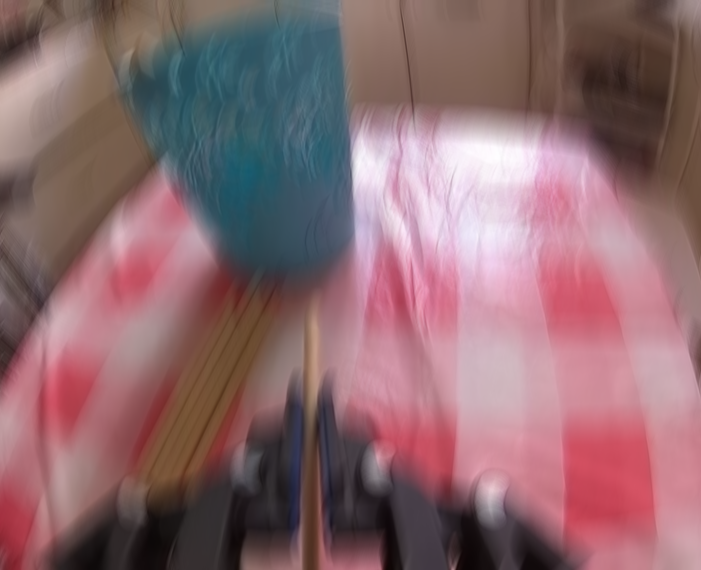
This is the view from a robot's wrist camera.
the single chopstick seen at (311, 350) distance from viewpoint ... 5.0 inches
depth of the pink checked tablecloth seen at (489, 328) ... 7.4 inches
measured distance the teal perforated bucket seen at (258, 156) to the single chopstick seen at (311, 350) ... 3.7 inches
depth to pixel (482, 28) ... 30.5 inches
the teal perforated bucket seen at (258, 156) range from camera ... 6.3 inches
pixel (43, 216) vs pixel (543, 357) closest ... pixel (543, 357)
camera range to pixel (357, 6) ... 31.9 inches
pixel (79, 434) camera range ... 6.4 inches
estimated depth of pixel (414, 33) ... 33.2 inches
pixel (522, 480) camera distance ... 5.1 inches
